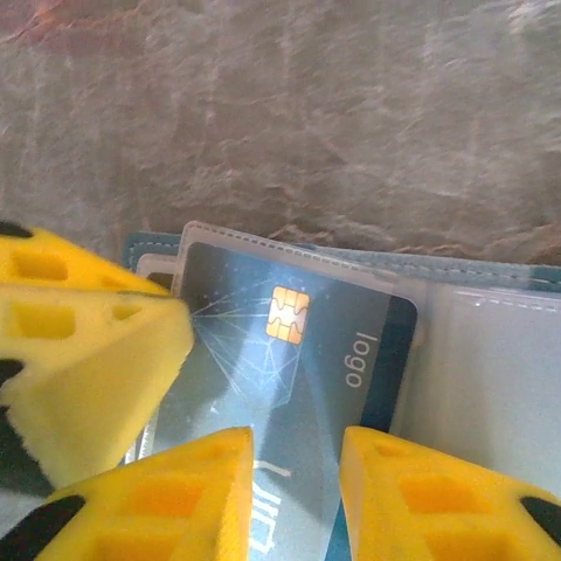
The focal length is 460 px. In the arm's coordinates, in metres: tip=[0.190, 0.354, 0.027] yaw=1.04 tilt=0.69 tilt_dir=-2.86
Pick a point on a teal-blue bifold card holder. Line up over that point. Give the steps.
Teal-blue bifold card holder: pixel (553, 386)
Where the gripper would land: (311, 443)
Gap right in the picture ~ 0.045 m
Gap up in the picture ~ 0.017 m
Picture right, in the arm's axes = (cos(yaw), sin(yaw)) = (cos(1.04), sin(1.04)) = (0.506, 0.862)
Picture up, in the arm's axes = (-sin(yaw), cos(yaw)) = (-0.862, 0.506)
Move = gap right * picture right + gap up * picture up = 0.045 * (0.506, 0.862) + 0.017 * (-0.862, 0.506) = (0.008, 0.047) m
New position = tip + move = (0.190, 0.354) + (0.008, 0.047) = (0.198, 0.401) m
Length of the move = sqrt(0.008**2 + 0.047**2) = 0.048 m
Lined up before the move (within 0.02 m)? 0.048 >= 0.02, so no
